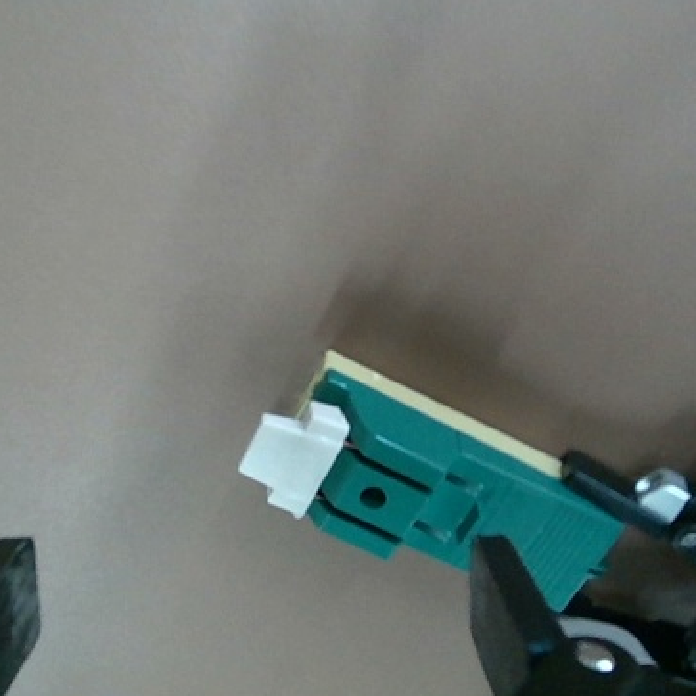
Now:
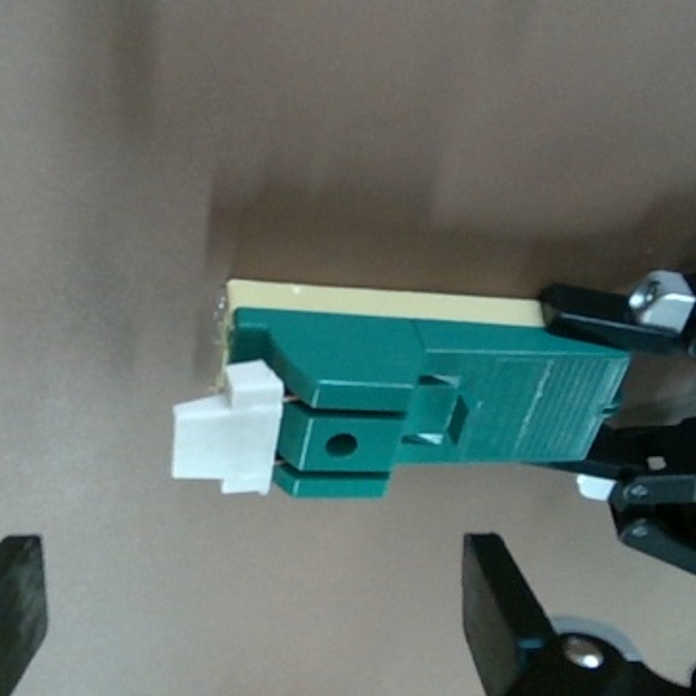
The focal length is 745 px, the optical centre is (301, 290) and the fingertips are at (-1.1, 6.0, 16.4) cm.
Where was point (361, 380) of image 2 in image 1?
[407, 449]
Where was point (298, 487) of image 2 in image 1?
[326, 522]
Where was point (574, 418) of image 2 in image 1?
[563, 566]
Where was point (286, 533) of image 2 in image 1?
[283, 593]
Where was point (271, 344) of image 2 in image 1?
[348, 400]
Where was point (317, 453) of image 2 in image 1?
[352, 497]
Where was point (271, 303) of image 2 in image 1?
[355, 376]
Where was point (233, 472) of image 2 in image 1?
[283, 486]
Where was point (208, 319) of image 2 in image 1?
[301, 373]
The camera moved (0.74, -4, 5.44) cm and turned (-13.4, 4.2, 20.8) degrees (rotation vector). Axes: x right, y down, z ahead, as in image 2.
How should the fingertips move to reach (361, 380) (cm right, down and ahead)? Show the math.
In image 1: (407, 449)
Lens distortion: small
Without the rotation = (407, 449) rotated by (13.4, -4.2, -20.8) degrees = (369, 239)
Shift in y = 239 - 380 = -141 px
Pixels from centre = 239 - 290 = -51 px
Depth = (focal length · move down - pixels from centre · move ahead) / shift = (745 · (-4) - (-51) · 5.44) / (-141) = (-2980 - (-277.44)) / (-141) = -2702.56 / (-141) = 19.2 cm
Right of the camera = (x - centre x) · depth / focal length = (361 - 301) · 19.2 / 745 = 1.5 cm
Down from the camera = (y - centre y) · depth / focal length = (380 - 290) · 19.2 / 745 = 2.3 cm
Offset = (right, down, depth) - fingertips = (1.5, 2.3, 19.2) - (-1.1, 6.0, 16.4) = (2.6, -3.7, 2.8) cm
Between the fingers? no
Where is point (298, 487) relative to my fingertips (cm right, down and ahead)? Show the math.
In image 1: (326, 522)
Lens distortion: small
Without the rotation = (326, 522) rotated by (13.4, -4.2, -20.8) degrees = (319, 331)
Shift in y = 331 - 487 = -156 px
Pixels from centre = 331 - 290 = 41 px
Depth = (focal length · move down - pixels from centre · move ahead) / shift = (745 · (-4) - 41 · 5.44) / (-156) = (-2980 - 223.04) / (-156) = -3203.04 / (-156) = 20.5 cm
Right of the camera = (x - centre x) · depth / focal length = (298 - 301) · 20.5 / 745 = -0.1 cm
Down from the camera = (y - centre y) · depth / focal length = (487 - 290) · 20.5 / 745 = 5.4 cm
Offset = (right, down, depth) - fingertips = (-0.1, 5.4, 20.5) - (-1.1, 6.0, 16.4) = (1.0, -0.6, 4.1) cm
Between the fingers? no
